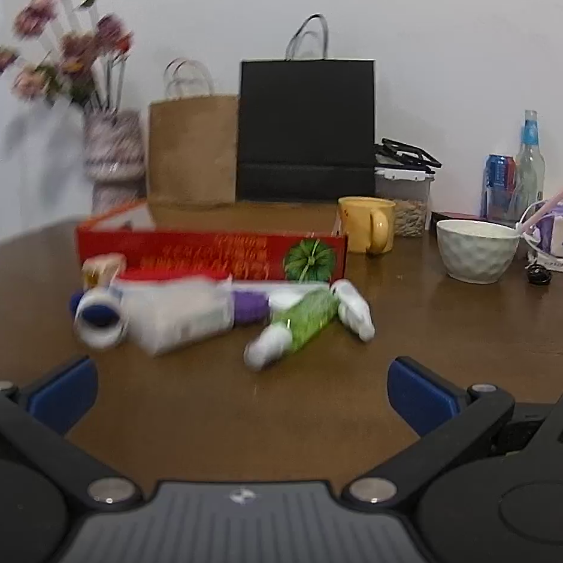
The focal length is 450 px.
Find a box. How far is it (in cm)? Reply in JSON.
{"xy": [128, 231], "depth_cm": 52.6}
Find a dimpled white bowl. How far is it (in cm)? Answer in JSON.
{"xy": [477, 250], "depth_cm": 51.2}
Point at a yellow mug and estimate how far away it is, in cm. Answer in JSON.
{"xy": [368, 220], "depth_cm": 67.0}
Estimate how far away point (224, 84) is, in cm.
91.3
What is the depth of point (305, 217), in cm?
71.9
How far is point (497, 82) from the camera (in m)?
0.782
